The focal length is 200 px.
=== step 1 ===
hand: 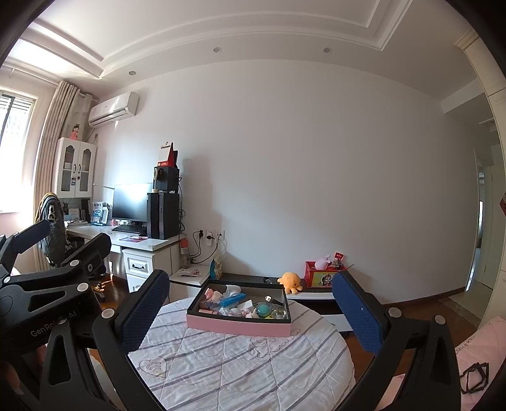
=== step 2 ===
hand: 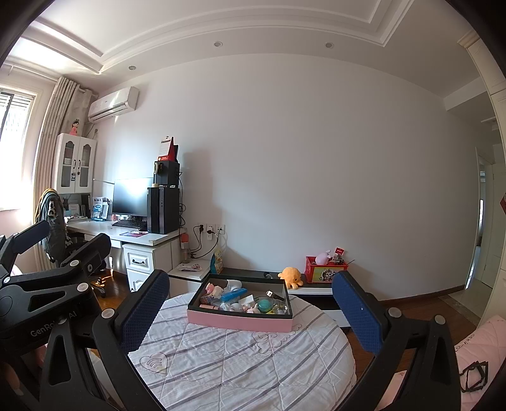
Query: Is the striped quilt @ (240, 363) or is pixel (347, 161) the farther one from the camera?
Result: pixel (347, 161)
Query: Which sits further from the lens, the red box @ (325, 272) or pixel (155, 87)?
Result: pixel (155, 87)
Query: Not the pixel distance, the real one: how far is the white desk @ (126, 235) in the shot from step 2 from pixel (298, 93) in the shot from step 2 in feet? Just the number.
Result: 6.3
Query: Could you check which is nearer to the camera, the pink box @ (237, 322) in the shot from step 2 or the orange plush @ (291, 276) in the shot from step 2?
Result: pink box
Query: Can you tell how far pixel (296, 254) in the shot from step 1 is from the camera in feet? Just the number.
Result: 5.3
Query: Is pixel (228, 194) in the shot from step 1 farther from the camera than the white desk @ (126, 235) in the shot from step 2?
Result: Yes
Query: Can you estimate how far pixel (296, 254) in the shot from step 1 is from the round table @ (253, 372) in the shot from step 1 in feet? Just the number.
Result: 4.5
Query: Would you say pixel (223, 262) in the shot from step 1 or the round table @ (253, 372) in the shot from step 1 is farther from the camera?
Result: pixel (223, 262) in the shot from step 1
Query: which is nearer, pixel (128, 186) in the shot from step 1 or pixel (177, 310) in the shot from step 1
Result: pixel (177, 310) in the shot from step 1
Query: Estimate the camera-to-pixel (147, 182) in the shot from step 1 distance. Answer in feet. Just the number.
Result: 5.8
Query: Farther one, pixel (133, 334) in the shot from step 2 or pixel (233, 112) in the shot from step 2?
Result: pixel (233, 112) in the shot from step 2
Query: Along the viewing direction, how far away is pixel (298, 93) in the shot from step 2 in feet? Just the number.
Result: 5.0
